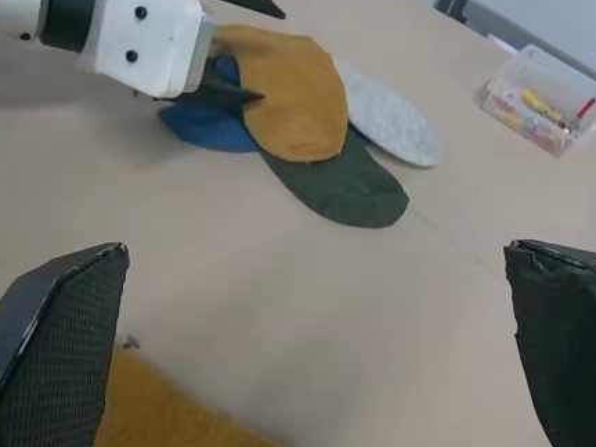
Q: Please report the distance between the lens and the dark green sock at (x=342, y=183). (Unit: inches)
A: 13.9
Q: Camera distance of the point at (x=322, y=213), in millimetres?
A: 336
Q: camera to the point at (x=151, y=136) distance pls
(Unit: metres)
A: 0.332
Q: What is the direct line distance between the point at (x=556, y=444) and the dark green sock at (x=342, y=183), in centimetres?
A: 27.8
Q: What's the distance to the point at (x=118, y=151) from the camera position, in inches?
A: 12.3
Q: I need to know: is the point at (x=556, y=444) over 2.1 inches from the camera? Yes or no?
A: yes
